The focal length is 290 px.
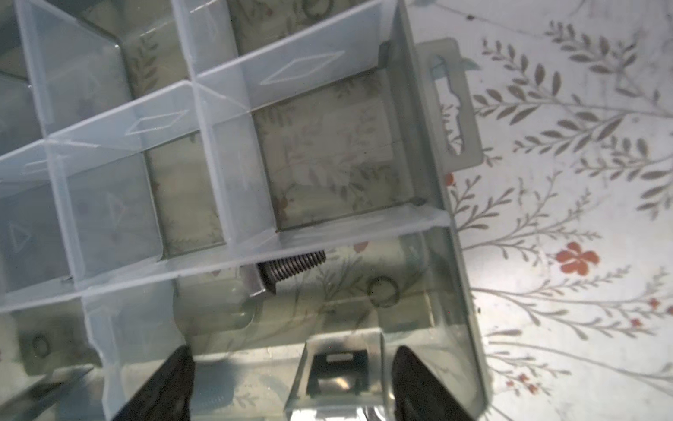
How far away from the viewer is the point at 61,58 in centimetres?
11.4

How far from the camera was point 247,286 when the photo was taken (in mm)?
136

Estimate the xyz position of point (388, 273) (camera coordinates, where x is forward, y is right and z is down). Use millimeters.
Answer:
(154, 25, 29)

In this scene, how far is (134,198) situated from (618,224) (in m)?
0.231

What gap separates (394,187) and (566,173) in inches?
2.84

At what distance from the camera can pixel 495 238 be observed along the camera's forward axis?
0.490ft

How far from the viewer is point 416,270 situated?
6.00 inches

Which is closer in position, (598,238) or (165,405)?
(165,405)

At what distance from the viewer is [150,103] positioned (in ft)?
0.359

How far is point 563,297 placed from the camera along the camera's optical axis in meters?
0.149

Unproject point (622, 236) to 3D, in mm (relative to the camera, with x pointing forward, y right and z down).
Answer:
(144, 119, 10)

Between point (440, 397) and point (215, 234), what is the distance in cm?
13.0

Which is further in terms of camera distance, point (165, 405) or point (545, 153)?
point (545, 153)

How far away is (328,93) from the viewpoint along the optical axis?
148 mm

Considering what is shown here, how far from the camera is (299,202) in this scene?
155 millimetres

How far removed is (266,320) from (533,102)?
0.541ft

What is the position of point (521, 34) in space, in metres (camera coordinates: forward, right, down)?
(0.139, 0.081, -0.073)

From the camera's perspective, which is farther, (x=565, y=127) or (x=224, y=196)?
(x=565, y=127)

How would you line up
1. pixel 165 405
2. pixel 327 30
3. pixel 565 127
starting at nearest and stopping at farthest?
pixel 165 405
pixel 327 30
pixel 565 127

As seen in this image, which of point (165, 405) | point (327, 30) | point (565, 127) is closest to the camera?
point (165, 405)

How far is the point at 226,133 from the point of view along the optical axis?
112 mm

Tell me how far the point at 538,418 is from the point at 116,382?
195 mm

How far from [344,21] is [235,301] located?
0.467ft
